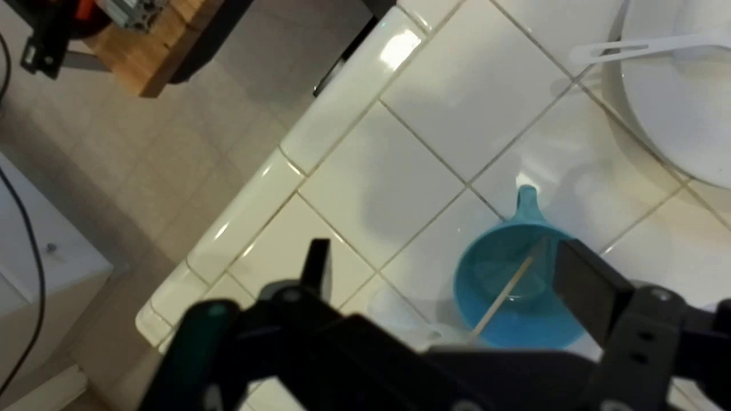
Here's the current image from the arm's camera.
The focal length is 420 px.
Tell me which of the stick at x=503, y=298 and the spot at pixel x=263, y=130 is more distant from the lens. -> the spot at pixel x=263, y=130
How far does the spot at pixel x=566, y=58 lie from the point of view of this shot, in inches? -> 12.3 in
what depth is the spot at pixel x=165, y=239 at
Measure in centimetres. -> 152.6 cm
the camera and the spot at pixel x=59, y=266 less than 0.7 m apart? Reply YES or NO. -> NO
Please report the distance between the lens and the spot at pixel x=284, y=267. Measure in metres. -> 0.397 m
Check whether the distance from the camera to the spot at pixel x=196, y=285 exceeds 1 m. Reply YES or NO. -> NO
